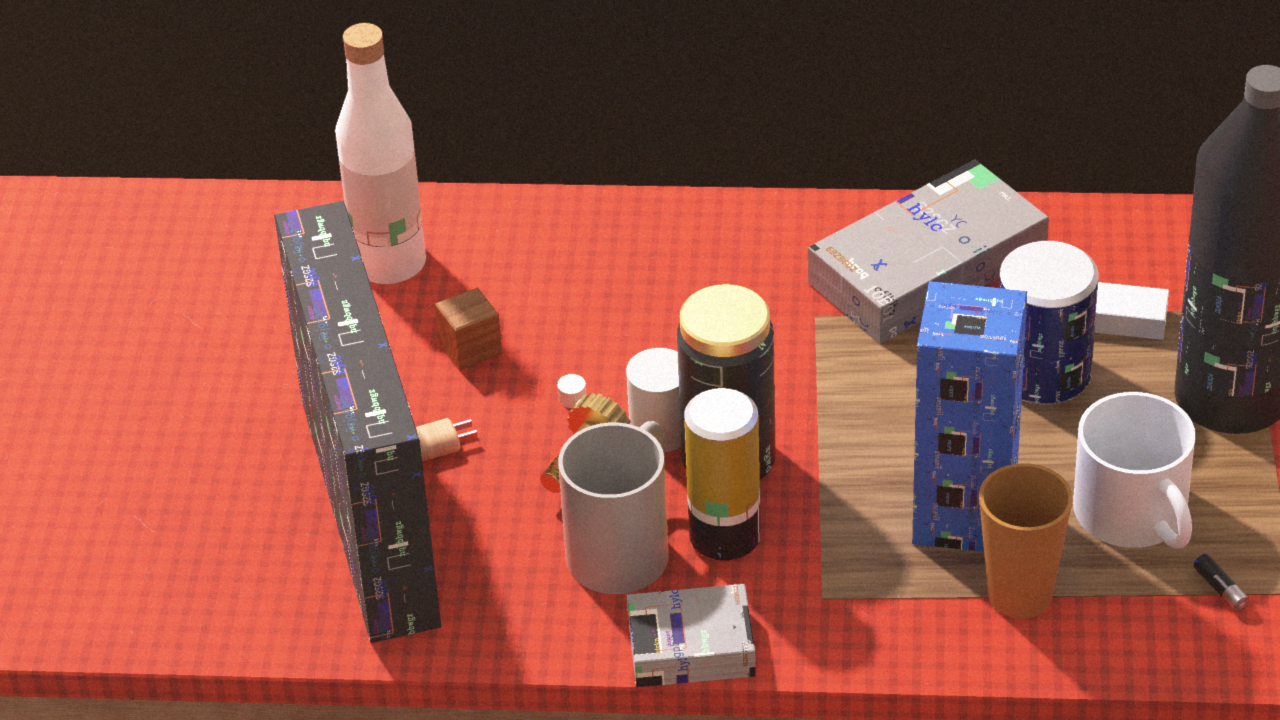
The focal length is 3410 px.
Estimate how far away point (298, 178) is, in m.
3.229
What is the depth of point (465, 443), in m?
2.623
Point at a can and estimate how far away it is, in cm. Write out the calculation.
Location: (723, 474)
Opposite edges: (687, 475), (758, 474)
Size in the image = √((758 - 687)² + (475 - 474)²) = 71 px
Real size ≈ 5.1 cm
Depth = focal length · real size / size in the image = 3410 · 5.1 / 71 = 244.9 cm
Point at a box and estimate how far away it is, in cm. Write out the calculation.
Location: (359, 421)
Opposite edges: (300, 209), (420, 631)
Size in the image = √((420 - 300)² + (631 - 209)²) = 439 px
Real size ≈ 32.6 cm
Depth = focal length · real size / size in the image = 3410 · 32.6 / 439 = 253.2 cm
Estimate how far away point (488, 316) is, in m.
2.660
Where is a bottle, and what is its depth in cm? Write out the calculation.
Location: (378, 164)
Opposite edges: (339, 157), (413, 149)
Size in the image = √((413 - 339)² + (157 - 149)²) = 74 px
Real size ≈ 5.8 cm
Depth = focal length · real size / size in the image = 3410 · 5.8 / 74 = 267.3 cm
